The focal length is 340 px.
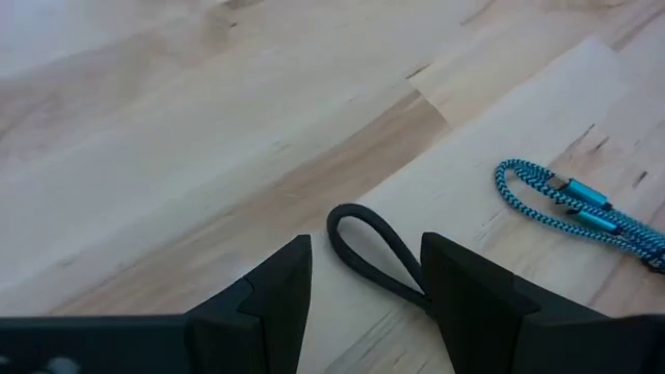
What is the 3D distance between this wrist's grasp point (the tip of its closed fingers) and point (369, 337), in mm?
41

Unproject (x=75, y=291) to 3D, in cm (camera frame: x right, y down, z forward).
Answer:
(-9.1, 3.5, 11.6)

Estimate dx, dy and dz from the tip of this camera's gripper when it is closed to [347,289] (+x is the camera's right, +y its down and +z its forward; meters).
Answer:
(-0.005, 0.020, 0.023)

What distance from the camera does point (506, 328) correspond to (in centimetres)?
6.2

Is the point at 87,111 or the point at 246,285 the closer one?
the point at 246,285

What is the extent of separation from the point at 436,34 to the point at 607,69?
0.12 m

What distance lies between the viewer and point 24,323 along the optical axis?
0.117ft

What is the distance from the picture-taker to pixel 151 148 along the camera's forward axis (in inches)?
5.61

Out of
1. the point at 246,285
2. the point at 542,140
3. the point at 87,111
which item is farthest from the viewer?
the point at 542,140

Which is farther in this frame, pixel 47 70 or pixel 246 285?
pixel 47 70

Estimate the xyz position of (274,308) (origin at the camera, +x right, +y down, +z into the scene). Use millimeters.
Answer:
(-12, 23, 64)

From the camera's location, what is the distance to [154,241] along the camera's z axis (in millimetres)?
127

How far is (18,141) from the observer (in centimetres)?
13.4

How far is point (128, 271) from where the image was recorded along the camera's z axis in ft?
0.40

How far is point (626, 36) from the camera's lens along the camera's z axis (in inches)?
9.26

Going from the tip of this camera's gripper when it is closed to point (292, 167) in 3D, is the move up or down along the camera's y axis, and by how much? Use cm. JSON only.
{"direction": "up", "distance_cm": 2.9}

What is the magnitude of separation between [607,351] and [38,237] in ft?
0.53

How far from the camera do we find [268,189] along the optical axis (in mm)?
144

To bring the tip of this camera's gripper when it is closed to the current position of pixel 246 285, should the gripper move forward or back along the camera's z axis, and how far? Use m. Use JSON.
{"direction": "back", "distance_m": 0.039}

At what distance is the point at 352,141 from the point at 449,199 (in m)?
0.05

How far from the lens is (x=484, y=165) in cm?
16.9

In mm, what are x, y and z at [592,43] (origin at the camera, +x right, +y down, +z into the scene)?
(175, -100, 226)

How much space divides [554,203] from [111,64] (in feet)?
0.73

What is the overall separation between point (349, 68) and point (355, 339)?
0.436ft

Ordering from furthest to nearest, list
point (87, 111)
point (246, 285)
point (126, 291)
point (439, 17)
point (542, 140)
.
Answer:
point (439, 17)
point (542, 140)
point (87, 111)
point (126, 291)
point (246, 285)

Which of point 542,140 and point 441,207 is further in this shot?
point 542,140

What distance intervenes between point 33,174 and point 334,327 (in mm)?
131
